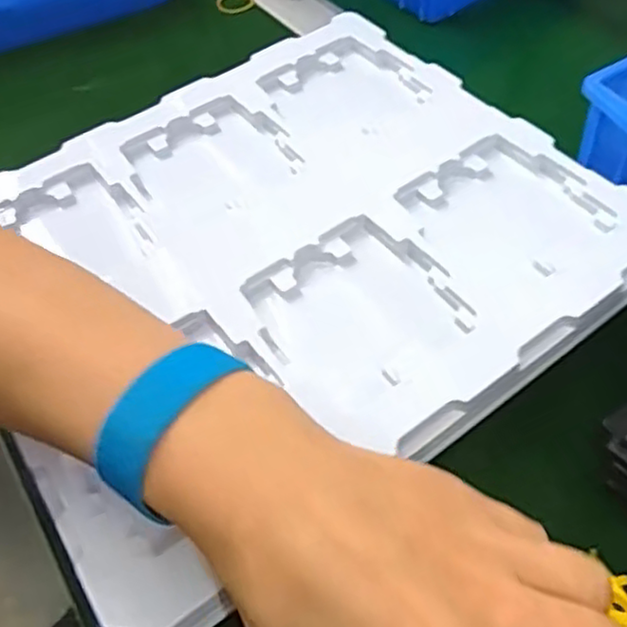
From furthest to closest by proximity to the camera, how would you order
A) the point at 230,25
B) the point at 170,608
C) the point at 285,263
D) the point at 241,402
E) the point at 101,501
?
the point at 230,25 > the point at 285,263 > the point at 101,501 > the point at 170,608 > the point at 241,402

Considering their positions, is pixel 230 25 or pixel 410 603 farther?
pixel 230 25

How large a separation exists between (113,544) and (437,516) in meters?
0.132

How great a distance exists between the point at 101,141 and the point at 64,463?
0.211 meters

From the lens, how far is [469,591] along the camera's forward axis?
0.678ft

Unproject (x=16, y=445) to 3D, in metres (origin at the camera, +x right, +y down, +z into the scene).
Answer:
(-0.125, 0.055, 0.295)

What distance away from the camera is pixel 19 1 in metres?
0.498

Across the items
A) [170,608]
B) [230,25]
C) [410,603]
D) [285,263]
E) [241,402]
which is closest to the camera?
[410,603]

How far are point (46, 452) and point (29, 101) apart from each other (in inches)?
11.86

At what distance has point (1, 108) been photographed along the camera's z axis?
1.592 ft

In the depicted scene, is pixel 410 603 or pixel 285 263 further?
pixel 285 263

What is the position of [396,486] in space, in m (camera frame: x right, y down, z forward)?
(0.027, 0.055, 0.227)

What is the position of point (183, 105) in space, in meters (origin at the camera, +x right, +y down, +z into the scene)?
(-0.084, -0.135, 0.436)

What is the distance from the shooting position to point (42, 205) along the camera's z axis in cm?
39.9

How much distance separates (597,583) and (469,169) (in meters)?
0.239

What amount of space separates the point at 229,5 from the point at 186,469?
17.93 inches

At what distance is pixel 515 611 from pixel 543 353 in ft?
0.463

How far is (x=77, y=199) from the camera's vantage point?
40.5cm

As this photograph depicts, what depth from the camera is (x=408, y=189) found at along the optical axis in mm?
382

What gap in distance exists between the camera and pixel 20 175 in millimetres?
401

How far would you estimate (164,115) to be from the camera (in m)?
0.429

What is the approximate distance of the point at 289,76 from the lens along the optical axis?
0.455 meters

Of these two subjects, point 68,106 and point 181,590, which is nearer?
point 181,590
